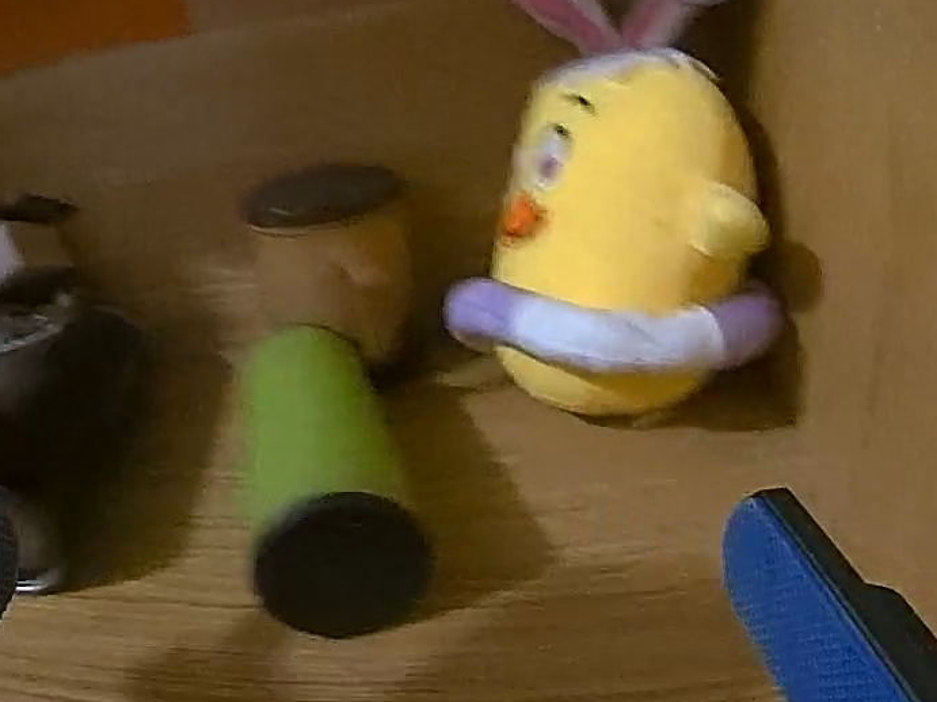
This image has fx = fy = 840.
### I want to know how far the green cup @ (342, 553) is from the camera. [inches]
11.1

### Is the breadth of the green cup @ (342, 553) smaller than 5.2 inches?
Yes.

